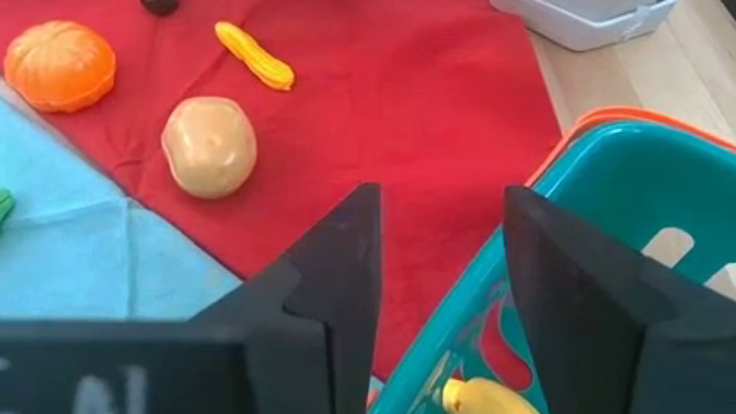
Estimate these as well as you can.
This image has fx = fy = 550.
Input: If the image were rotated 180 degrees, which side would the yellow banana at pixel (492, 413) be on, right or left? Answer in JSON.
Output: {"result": "left"}
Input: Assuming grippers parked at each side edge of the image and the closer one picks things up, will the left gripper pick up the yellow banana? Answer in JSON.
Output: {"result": "no"}
